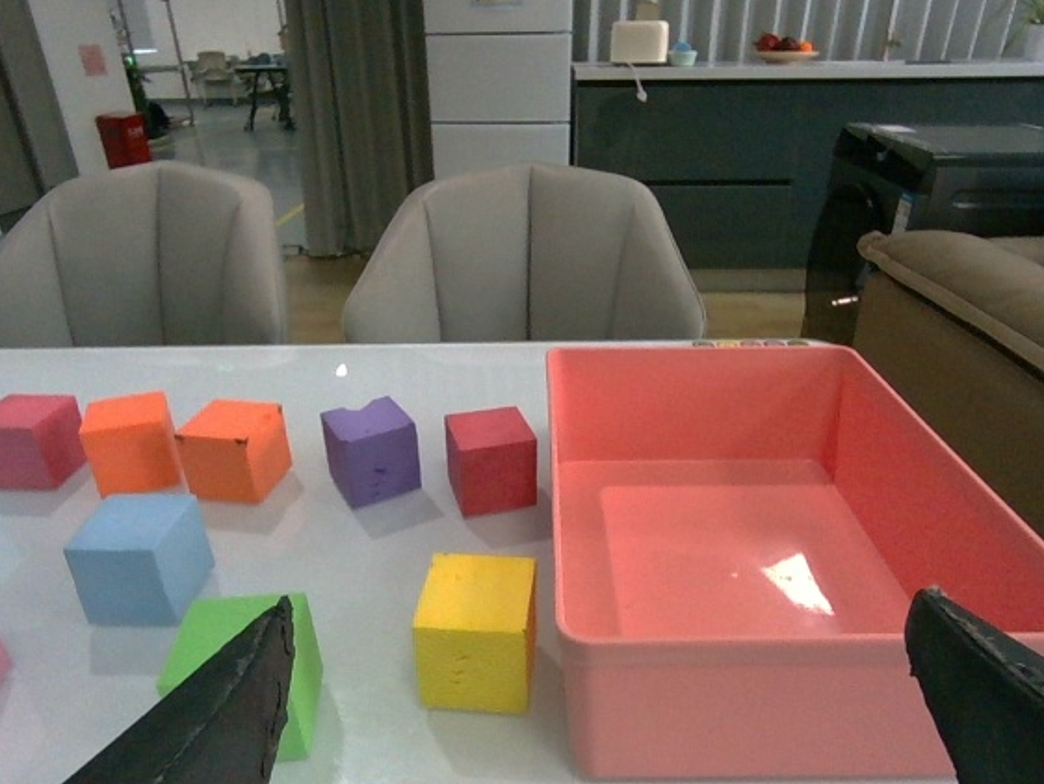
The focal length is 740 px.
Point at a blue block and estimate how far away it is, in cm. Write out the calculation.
Position in the image: (140, 560)
Edges: (67, 560), (212, 560)
Span in the image = 212 - 67 = 145 px
Real span: about 9.1 cm
Depth = focal length * real span / span in the image = 740 * 9.1 / 145 = 46.4 cm
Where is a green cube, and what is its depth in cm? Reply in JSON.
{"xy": [214, 621], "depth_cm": 38.2}
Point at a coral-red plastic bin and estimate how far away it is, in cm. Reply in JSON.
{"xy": [758, 506], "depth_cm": 57.5}
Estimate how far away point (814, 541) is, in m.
0.536
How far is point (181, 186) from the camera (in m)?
1.045
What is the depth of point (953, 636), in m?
0.089
